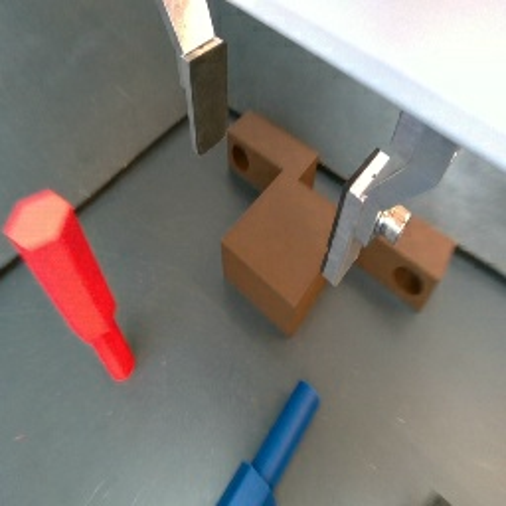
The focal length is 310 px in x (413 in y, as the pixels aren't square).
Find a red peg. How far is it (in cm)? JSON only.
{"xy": [44, 230], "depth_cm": 11.4}
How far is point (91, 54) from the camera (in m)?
0.257
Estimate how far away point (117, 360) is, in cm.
17.6
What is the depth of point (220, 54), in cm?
15.7
